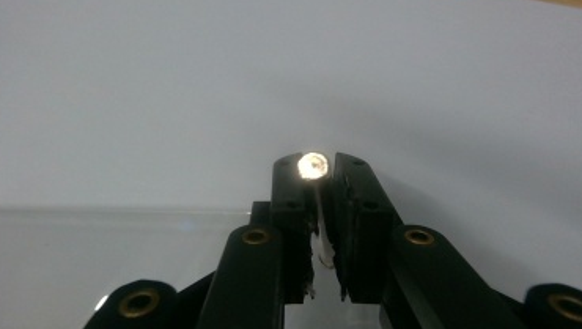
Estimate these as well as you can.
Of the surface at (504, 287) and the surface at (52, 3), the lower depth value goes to the surface at (504, 287).
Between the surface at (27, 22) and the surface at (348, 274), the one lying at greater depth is the surface at (27, 22).
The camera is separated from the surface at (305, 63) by 6.9 inches.
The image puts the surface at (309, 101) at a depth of 6.4 inches.
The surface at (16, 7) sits 10.6 inches from the camera.
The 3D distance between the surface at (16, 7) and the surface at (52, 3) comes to 1.5 inches.
